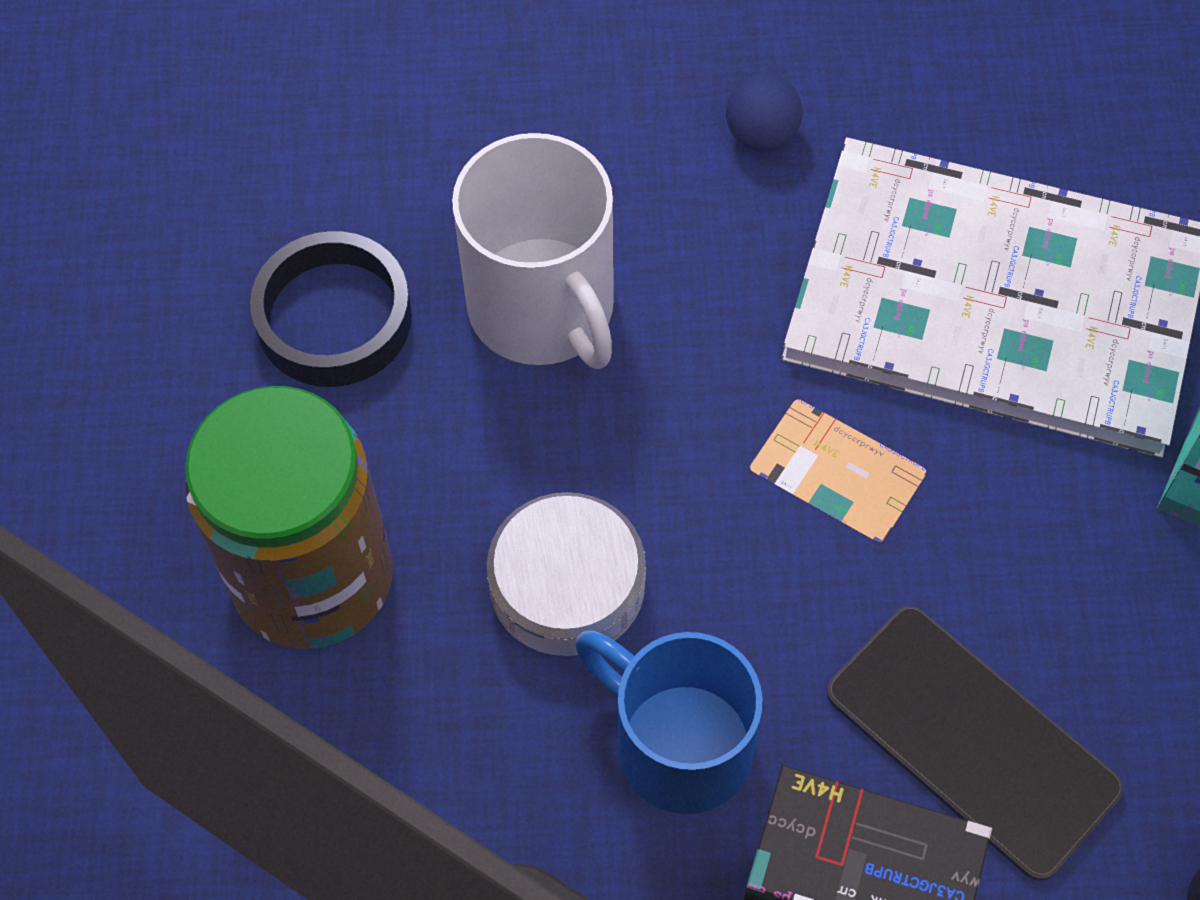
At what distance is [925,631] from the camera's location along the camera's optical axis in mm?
1062

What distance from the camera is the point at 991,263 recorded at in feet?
3.789

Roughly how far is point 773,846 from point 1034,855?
212 millimetres

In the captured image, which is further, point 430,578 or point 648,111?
point 648,111

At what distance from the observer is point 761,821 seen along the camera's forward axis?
102.5 cm

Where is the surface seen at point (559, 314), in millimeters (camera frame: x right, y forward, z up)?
(-23, 1099, 75)

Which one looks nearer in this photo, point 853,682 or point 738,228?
point 853,682

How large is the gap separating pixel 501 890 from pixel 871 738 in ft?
1.547

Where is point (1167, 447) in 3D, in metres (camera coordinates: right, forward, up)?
(0.322, 1.118, 0.001)

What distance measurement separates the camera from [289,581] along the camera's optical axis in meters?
0.981

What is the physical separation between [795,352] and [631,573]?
0.178 meters

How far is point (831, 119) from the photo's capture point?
122.2 centimetres

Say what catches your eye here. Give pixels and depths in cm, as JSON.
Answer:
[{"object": "jar", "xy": [290, 516], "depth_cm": 94.4}, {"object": "mug", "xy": [532, 223], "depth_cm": 116.5}]

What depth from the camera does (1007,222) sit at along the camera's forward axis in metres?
1.167

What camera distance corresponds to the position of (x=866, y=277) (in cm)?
115.2

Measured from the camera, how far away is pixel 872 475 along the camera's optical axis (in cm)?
111.2

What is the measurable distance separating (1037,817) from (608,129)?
1.608 ft

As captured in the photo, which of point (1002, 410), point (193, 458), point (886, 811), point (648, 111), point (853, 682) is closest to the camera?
point (886, 811)
